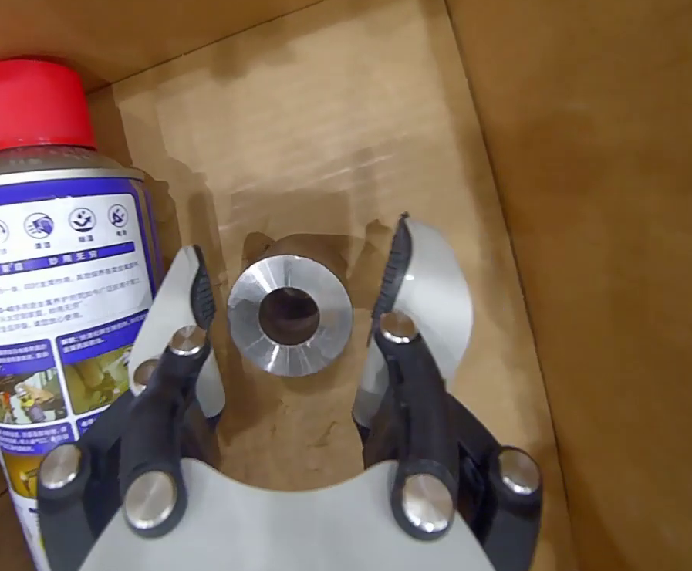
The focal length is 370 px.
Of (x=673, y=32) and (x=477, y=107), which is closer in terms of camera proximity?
(x=673, y=32)

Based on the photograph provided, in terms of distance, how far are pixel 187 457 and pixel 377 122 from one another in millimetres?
128

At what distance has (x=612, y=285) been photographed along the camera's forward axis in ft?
0.343

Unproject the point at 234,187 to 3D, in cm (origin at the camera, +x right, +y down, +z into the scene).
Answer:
(-4.7, -3.9, 14.5)

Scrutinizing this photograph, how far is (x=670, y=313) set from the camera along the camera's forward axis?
0.087 metres

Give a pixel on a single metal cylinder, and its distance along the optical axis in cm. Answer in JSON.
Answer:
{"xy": [291, 349], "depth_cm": 11.1}

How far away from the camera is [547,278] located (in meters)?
0.139

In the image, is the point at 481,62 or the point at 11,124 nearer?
the point at 11,124

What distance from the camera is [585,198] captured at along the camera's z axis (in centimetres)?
10.2

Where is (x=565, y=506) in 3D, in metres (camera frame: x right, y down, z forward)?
(0.103, 0.105, 0.188)

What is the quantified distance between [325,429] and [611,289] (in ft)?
0.409

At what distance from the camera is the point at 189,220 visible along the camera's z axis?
148 mm

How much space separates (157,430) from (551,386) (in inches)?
6.19

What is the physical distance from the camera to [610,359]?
117 millimetres

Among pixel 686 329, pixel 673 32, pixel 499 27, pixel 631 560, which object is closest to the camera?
pixel 673 32

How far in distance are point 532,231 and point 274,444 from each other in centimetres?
14.2

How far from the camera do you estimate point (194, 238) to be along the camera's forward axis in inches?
5.89

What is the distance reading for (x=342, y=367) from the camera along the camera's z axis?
16.6 cm
